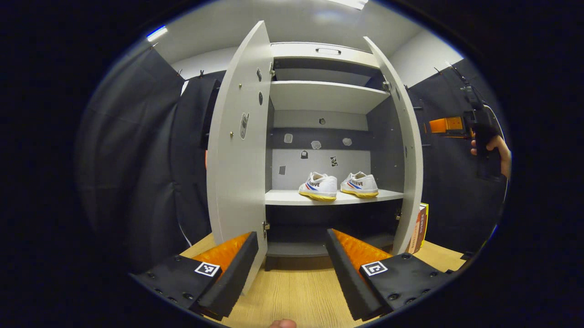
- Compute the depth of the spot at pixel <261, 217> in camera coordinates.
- 14 inches
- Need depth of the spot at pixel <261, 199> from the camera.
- 15 inches
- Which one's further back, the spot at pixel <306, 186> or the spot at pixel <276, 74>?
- the spot at pixel <276, 74>
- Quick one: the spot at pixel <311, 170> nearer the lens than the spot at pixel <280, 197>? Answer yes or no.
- no
